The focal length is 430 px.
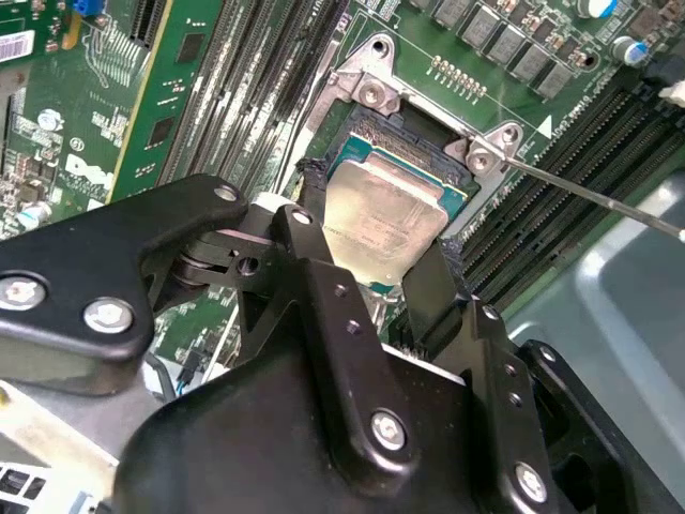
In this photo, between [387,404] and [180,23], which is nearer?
[387,404]

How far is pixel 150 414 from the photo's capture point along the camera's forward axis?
6.2 centimetres

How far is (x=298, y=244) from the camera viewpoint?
98 mm

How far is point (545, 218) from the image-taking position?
171mm

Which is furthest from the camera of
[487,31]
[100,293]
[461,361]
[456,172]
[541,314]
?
[541,314]

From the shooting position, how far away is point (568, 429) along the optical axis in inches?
3.83

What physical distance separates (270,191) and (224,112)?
34 millimetres

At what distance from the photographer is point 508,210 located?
0.17 meters

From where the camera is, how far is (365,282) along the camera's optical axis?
16.2cm

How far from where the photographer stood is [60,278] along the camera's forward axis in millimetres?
62

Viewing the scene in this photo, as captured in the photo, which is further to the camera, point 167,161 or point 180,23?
point 167,161

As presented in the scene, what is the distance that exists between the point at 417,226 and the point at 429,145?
0.03 m

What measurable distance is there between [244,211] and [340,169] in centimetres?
4.1

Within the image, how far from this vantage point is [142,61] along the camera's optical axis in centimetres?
14.5

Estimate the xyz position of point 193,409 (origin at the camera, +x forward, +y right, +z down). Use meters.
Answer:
(0.057, -0.020, 0.021)

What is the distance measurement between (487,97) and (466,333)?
0.275 feet

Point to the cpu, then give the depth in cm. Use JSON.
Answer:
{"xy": [387, 209], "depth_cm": 14.3}

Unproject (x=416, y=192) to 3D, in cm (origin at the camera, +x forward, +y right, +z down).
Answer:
(14.2, 2.5, -2.1)
